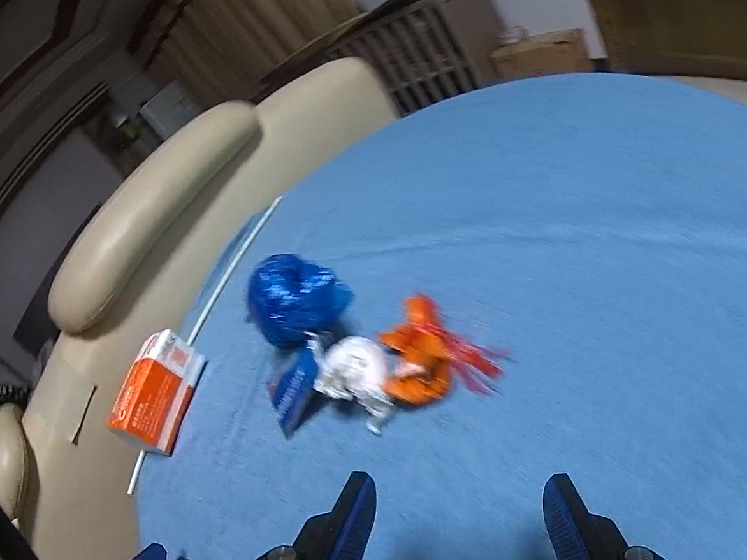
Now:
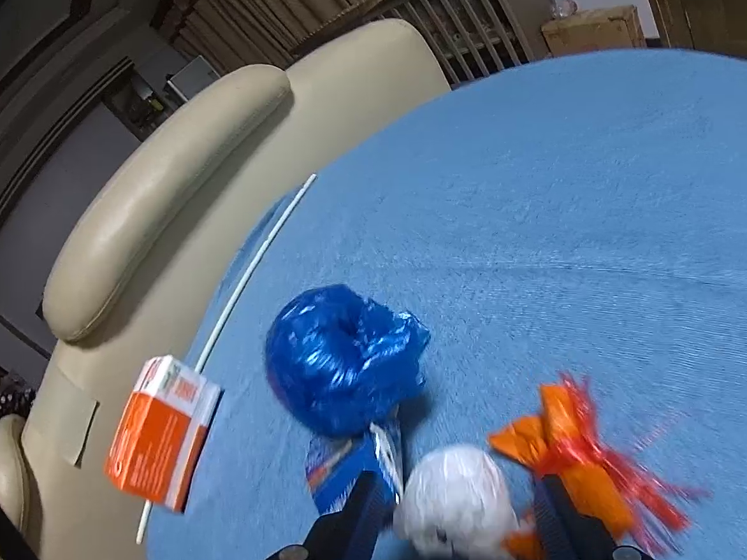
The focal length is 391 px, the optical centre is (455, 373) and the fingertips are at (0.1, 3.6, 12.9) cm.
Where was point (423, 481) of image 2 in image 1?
[334, 352]
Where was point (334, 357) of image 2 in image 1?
[287, 287]
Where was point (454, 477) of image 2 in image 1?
[351, 347]
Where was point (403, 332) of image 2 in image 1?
[327, 274]
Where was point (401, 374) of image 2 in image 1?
[327, 301]
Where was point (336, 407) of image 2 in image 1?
[286, 316]
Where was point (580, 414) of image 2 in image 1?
[430, 313]
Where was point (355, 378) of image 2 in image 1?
[298, 299]
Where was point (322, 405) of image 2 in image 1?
[277, 315]
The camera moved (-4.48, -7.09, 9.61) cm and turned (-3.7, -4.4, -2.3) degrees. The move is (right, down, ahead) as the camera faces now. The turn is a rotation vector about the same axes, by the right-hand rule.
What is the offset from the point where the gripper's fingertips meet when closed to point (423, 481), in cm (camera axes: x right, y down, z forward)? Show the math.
Match in image 1: (334, 352)
Lens distortion: small
Corrected for the turn = (334, 352) rotated by (3.7, 4.4, 2.3) degrees = (367, 323)
Parallax in y = 323 - 481 = -158 px
Pixels from centre = 323 - 373 = -50 px
Depth = (focal length × move down - pixels from centre × move ahead) / parallax = (391 × (-7.09) - (-50) × 9.61) / (-158) = (-2772.19 - (-480.5)) / (-158) = -2291.69 / (-158) = 14.5 cm
Right of the camera = (x - centre x) × depth / focal length = (423 - 455) × 14.5 / 391 = -1.2 cm
Down from the camera = (y - centre y) × depth / focal length = (481 - 373) × 14.5 / 391 = 4.0 cm
Offset = (right, down, depth) - fingertips = (-1.2, 4.0, 14.5) - (0.1, 3.6, 12.9) = (-1.3, 0.4, 1.6) cm
Between the fingers? maybe
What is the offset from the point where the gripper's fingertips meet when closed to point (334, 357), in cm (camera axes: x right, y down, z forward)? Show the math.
Match in image 1: (287, 287)
Lens distortion: too large to triangulate
Depth ≈ 13.5 cm
Right of the camera = (x - centre x) × depth / focal length = (334 - 455) × 13.5 / 391 = -4.2 cm
Down from the camera = (y - centre y) × depth / focal length = (357 - 373) × 13.5 / 391 = -0.6 cm
Offset = (right, down, depth) - fingertips = (-4.2, -0.6, 13.5) - (0.1, 3.6, 12.9) = (-4.3, -4.2, 0.6) cm
Between the fingers? no
